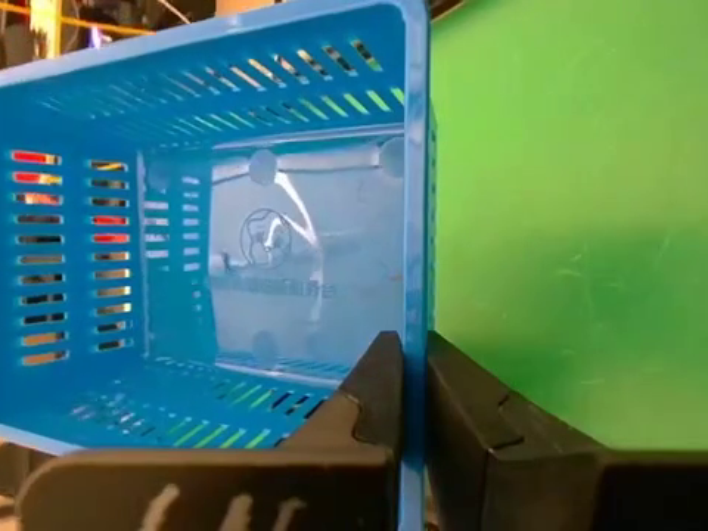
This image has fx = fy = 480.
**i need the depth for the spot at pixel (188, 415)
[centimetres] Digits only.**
17.0

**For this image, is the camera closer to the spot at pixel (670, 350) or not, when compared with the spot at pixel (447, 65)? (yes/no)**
Yes

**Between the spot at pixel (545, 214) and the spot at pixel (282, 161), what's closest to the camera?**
spot at pixel (282, 161)

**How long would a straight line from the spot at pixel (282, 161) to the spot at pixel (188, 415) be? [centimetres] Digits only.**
10.1

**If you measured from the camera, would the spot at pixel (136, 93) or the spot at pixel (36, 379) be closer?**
spot at pixel (136, 93)

